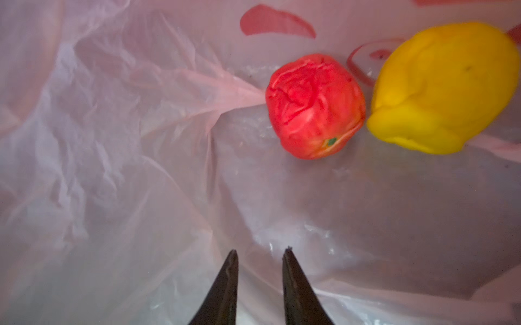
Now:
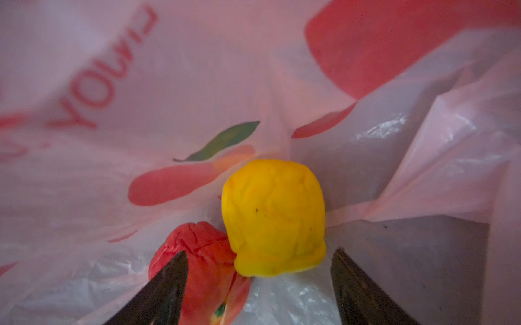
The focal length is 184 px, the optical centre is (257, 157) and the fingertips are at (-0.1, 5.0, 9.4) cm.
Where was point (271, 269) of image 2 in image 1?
[435, 128]
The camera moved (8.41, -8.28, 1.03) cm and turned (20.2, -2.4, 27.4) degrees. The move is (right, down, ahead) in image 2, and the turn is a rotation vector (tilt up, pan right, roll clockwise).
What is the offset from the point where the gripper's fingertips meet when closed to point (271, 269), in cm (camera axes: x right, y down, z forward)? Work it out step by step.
Match in image 1: (435, 128)
Lens distortion: small
Corrected for the turn = (435, 128) rotated by (-20.2, 2.4, -27.4) degrees = (419, 112)
Parallax in y = 112 - 269 = -157 px
Pixels from centre = 112 - 157 = -45 px
Depth = (focal length · move down - pixels from centre · move ahead) / parallax = (184 · (-8.28) - (-45) · 1.03) / (-157) = (-1523.52 - (-46.35)) / (-157) = -1477.17 / (-157) = 9.4 cm
Right of the camera ≈ 0.7 cm
Down from the camera ≈ 5.3 cm
From the fingertips = (right, down, depth) - fingertips = (0.7, 5.3, 9.4) - (-0.1, 5.0, 9.4) = (0.8, 0.3, 0.0) cm
If I closed now, would that point be between the fingertips? yes
